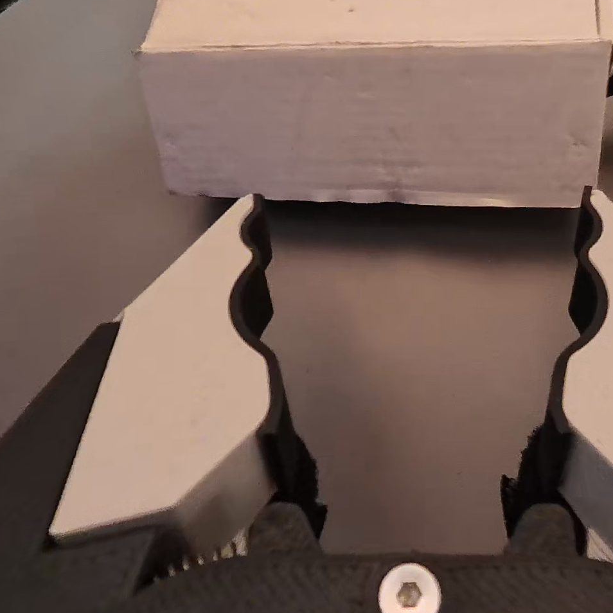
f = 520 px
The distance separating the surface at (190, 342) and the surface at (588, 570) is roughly 6.6 centimeters.
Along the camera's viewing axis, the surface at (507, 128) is 14.4 centimeters out.
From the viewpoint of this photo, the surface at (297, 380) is 18.9 centimeters away.
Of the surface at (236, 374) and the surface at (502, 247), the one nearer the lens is the surface at (236, 374).
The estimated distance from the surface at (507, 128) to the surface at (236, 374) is 11.2 centimeters.
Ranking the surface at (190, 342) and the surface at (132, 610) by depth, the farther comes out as the surface at (190, 342).
